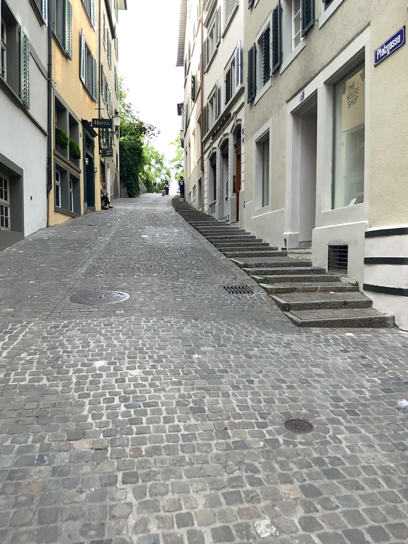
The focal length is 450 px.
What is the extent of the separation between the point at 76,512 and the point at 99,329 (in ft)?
8.14

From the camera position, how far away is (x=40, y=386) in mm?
3170

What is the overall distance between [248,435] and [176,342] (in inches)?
64.3

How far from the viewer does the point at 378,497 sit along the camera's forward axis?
2.16 metres

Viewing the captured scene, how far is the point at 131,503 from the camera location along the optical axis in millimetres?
2037

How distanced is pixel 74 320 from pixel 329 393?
2.57 metres

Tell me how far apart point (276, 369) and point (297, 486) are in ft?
4.96

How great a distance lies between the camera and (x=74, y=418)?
2.76m

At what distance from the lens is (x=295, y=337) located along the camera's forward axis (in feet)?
15.1

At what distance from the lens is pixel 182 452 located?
246 cm

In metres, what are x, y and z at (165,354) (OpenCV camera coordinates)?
(-0.32, 0.76, 3.86)

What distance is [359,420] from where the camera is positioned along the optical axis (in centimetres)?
293

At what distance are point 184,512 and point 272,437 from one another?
82cm

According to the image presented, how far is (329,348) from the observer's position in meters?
4.35

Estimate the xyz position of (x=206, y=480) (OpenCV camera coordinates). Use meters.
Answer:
(0.01, 1.06, 2.23)

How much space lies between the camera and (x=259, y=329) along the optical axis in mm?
4762

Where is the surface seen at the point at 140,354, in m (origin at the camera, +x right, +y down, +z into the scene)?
(-0.53, 0.75, 3.82)

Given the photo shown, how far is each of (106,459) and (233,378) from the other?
1.34 m
